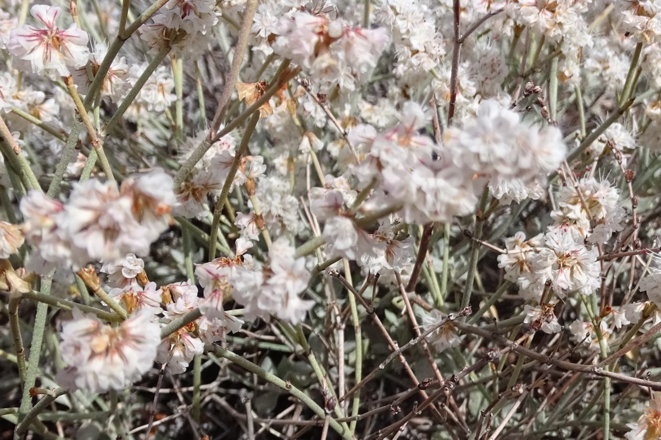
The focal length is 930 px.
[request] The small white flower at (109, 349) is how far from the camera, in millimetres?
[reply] 149 millimetres
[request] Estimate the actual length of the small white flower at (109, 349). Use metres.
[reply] 0.016 metres
